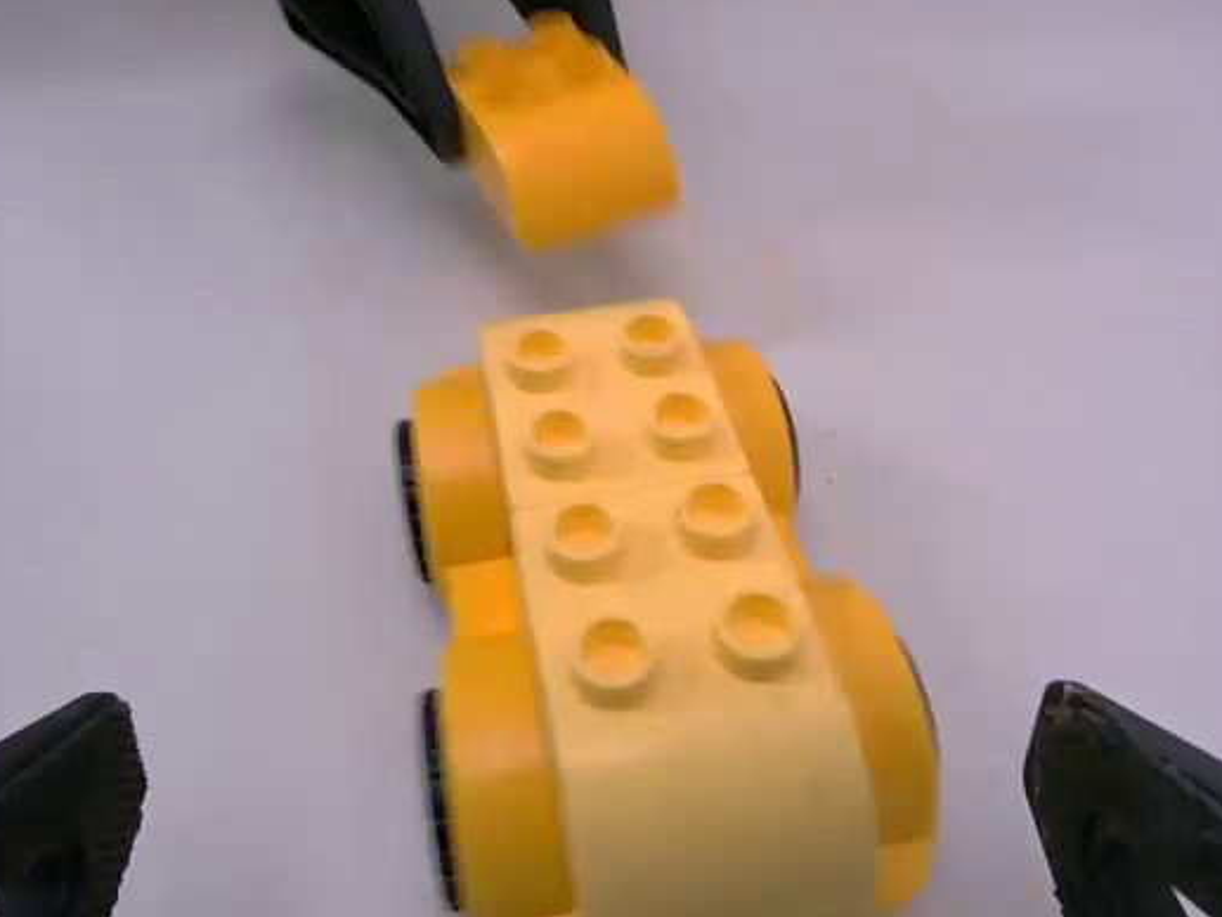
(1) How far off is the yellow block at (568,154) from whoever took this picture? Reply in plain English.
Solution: The range from the camera to the yellow block at (568,154) is 16.8 centimetres.
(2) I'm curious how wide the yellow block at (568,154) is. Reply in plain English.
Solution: To fit around the yellow block at (568,154), the fingers should spread 3.6 centimetres.
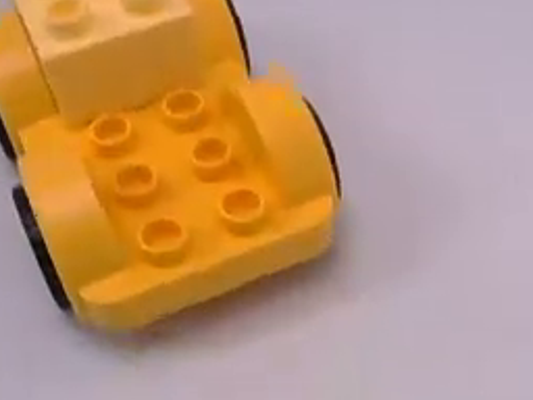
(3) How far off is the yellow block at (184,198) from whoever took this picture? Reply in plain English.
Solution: The range from the camera to the yellow block at (184,198) is 16.0 centimetres.
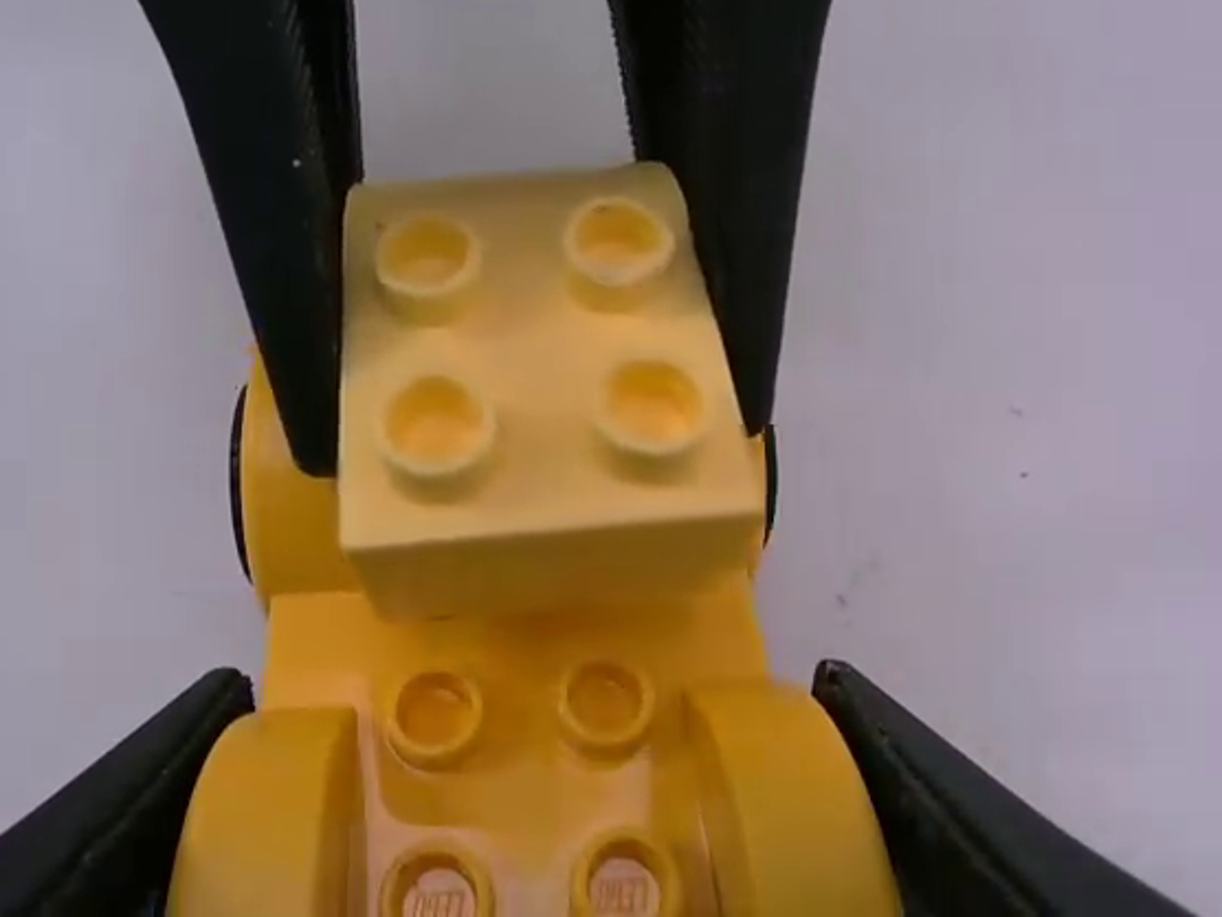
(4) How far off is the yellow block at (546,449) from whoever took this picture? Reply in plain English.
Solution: The range from the camera to the yellow block at (546,449) is 7.0 centimetres.
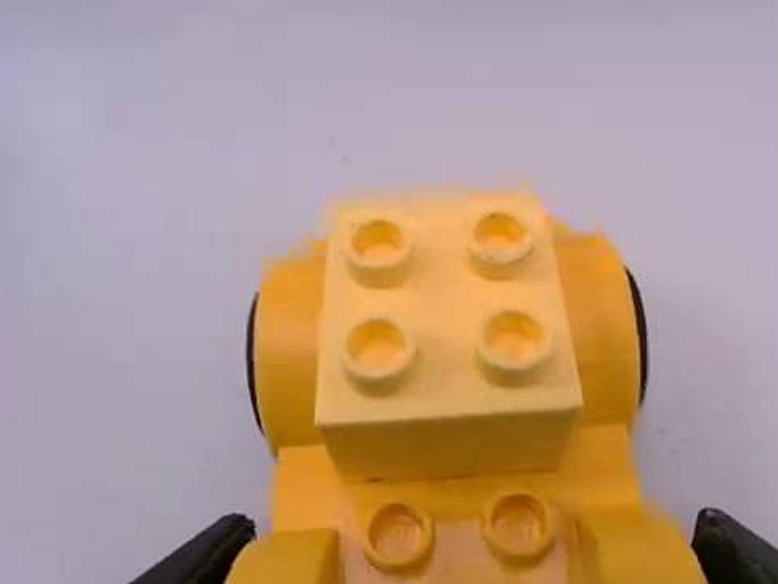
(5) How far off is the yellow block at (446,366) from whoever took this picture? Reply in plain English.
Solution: The range from the camera to the yellow block at (446,366) is 7.6 centimetres.
